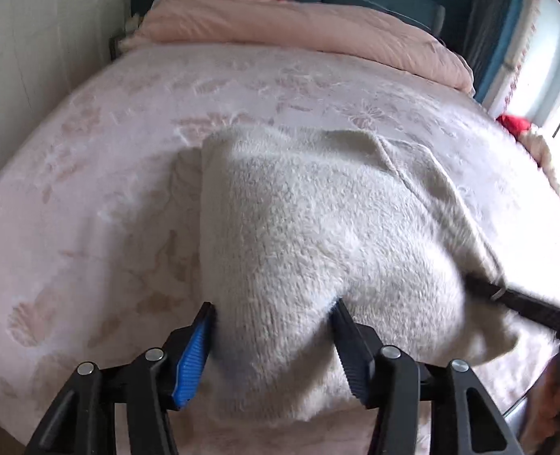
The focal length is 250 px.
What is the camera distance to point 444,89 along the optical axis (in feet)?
3.028

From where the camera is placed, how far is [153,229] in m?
0.190

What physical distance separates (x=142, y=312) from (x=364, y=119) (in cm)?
43.9

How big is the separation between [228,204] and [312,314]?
8.2 centimetres

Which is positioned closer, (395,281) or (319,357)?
(319,357)

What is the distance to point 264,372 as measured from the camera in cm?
9.2

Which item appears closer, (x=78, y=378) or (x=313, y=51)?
(x=78, y=378)

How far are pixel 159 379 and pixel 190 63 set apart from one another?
63.3 cm

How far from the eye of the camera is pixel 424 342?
115mm

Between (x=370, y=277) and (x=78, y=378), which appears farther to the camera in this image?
(x=370, y=277)

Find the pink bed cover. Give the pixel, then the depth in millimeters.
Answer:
(89, 220), 181 millimeters

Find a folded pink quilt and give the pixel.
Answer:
(291,21)

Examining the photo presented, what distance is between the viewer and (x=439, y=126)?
0.500 m

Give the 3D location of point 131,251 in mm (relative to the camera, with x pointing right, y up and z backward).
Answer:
(-120, -18, -174)

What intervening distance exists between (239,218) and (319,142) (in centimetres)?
12.7

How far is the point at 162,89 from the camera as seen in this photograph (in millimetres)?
362

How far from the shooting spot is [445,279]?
136 millimetres

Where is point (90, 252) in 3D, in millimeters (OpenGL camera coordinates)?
(-160, -18, -164)

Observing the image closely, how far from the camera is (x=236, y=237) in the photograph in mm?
131

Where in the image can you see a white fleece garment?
(312, 220)
